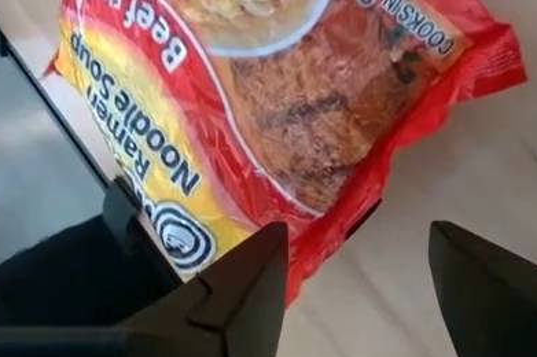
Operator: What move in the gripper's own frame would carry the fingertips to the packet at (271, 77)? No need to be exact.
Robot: left 0.02 m; up 0.03 m; forward 0.03 m
